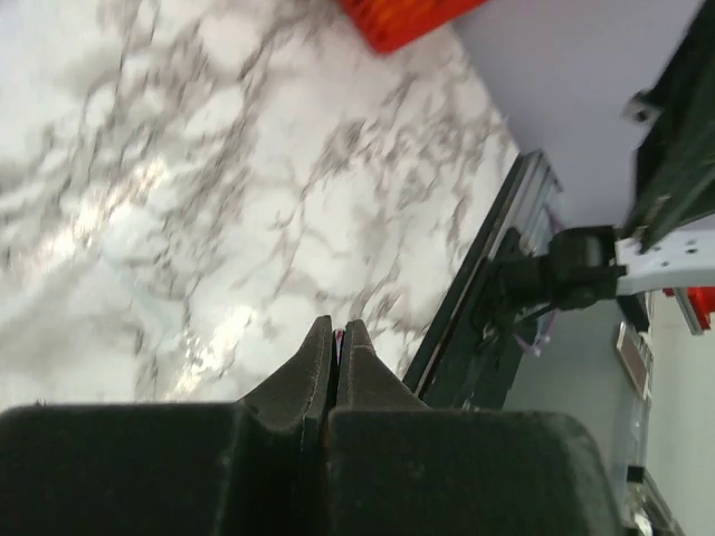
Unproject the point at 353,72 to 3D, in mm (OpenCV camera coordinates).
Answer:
(-7, -215, 466)

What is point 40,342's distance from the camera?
238 millimetres

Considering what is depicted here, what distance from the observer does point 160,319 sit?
11.17 inches

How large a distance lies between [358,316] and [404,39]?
30.1 cm

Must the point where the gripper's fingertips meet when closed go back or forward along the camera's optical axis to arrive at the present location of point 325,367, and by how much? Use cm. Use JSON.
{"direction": "back", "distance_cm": 5.0}

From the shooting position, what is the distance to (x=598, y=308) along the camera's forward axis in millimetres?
827

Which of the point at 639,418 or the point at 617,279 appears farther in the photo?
the point at 639,418

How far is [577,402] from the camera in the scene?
68.6 centimetres

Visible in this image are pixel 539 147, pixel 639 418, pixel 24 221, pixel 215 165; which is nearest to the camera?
pixel 24 221

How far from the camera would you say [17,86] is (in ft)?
0.830

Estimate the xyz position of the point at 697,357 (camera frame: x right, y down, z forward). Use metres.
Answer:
(1.443, 0.362, 1.850)

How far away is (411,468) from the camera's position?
0.103 feet

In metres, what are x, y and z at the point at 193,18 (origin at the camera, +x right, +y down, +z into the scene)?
(-0.132, -0.202, 0.343)

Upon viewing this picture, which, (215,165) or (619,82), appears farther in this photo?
(619,82)

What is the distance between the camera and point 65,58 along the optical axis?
0.273 metres

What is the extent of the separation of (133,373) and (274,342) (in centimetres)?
10.3

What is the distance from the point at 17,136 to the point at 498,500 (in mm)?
315

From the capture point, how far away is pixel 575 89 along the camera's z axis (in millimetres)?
670

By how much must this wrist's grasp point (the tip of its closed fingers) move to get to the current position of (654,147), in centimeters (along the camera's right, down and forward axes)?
(13.5, -7.4, 4.1)

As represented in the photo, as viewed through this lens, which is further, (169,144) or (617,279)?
(617,279)

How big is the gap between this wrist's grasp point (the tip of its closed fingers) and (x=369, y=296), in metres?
0.270

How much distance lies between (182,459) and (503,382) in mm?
567

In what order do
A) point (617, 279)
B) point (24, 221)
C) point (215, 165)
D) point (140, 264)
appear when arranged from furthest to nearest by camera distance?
point (617, 279) > point (215, 165) > point (140, 264) > point (24, 221)

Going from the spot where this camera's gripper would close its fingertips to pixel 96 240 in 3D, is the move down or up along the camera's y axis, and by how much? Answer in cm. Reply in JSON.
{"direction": "up", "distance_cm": 3.9}

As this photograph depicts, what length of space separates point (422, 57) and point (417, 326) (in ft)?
1.168

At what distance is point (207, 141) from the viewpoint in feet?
1.087

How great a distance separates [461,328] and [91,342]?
38.0 centimetres
